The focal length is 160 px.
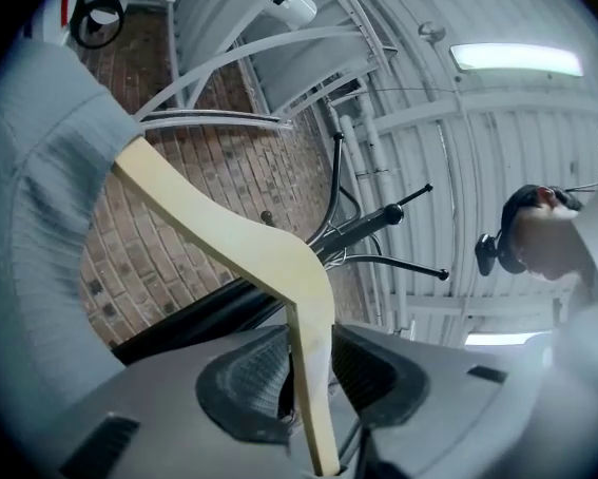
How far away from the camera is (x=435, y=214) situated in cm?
121.9

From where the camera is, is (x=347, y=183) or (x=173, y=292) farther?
(x=347, y=183)

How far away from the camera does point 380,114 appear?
1.174 metres

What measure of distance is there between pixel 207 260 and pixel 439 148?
183.2 cm

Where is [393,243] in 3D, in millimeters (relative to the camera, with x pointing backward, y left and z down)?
(-1223, -806, 26)

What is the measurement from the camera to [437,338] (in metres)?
1.605

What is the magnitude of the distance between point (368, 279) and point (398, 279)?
1.080 ft

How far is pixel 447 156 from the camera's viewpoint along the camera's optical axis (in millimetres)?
970

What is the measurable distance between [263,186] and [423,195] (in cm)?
142.3

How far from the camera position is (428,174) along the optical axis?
1133 mm

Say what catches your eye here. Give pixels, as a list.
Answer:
- hanger [235,240]

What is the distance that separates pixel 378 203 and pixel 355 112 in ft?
2.744

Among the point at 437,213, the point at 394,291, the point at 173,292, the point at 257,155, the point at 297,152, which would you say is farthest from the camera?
the point at 394,291

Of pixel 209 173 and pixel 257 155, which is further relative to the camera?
pixel 257 155

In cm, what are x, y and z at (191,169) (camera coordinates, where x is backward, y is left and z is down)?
(-53.0, 41.4, -27.1)

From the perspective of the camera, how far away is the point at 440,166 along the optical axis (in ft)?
3.413

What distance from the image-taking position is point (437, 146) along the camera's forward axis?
0.994 meters

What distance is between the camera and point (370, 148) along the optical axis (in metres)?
1.037
